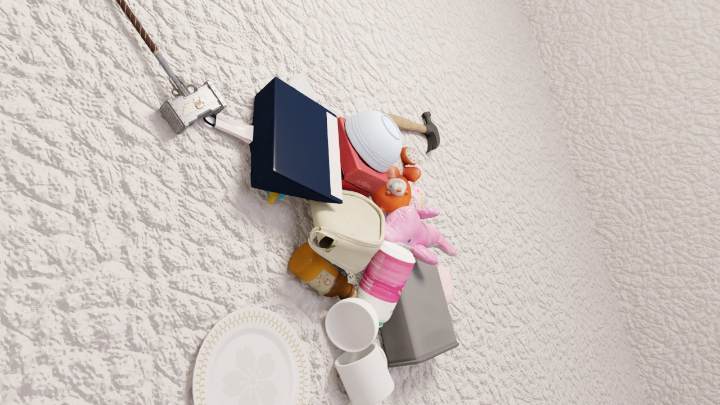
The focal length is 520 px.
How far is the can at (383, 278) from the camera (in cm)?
107.9
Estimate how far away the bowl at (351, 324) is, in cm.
102.5
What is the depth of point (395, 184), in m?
1.218
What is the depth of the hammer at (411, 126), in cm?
147.5
